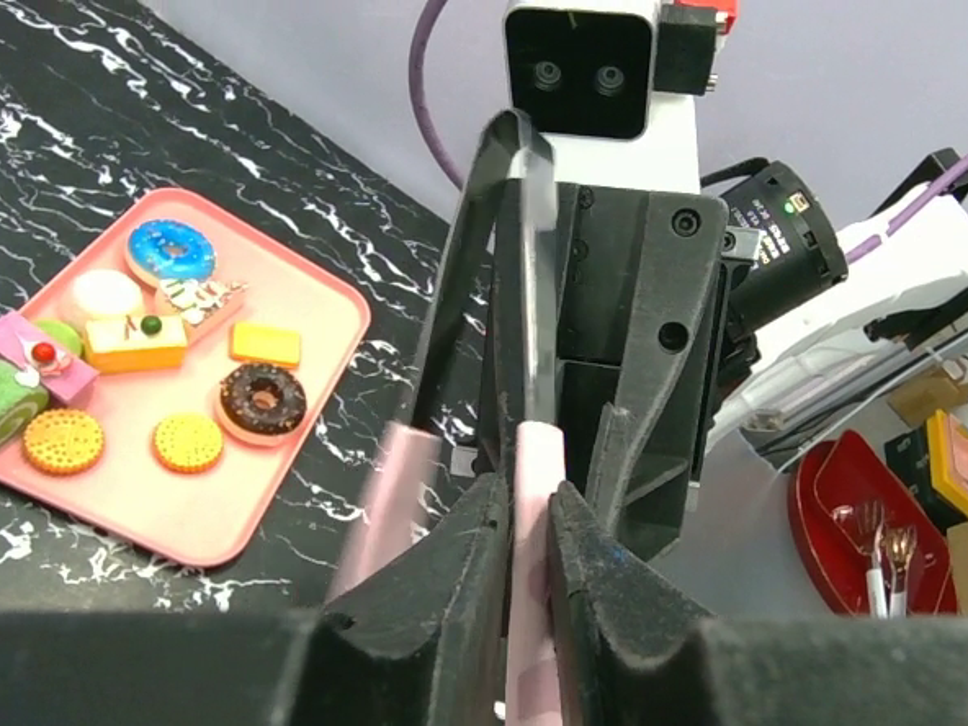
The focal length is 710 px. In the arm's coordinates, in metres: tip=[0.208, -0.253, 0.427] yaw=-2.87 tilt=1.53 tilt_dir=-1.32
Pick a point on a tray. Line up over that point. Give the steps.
Tray: at (215, 515)
Going straight down, the gripper lands at: (523, 483)
Error right in the image ≈ -0.018 m
Error up in the image ≈ 0.167 m (measured in the arm's xy plane; from this camera angle, the point appears below the landing spot)
Image right, in the arm's axes = (cos(yaw), sin(yaw)) = (cos(-2.87), sin(-2.87)) = (-0.963, -0.268)
Image up, in the arm's axes = (-sin(yaw), cos(yaw)) = (0.268, -0.963)
Move = error right × image right + error up × image up = -0.018 × (-0.963, -0.268) + 0.167 × (0.268, -0.963) = (0.062, -0.156) m
New position = tip + move = (0.208, -0.253) + (0.062, -0.156) = (0.270, -0.409) m
Distance to move = √(0.062² + (-0.156)²) = 0.168 m
Lined up already (within 0.02 m)? 0.168 ≥ 0.02, so no
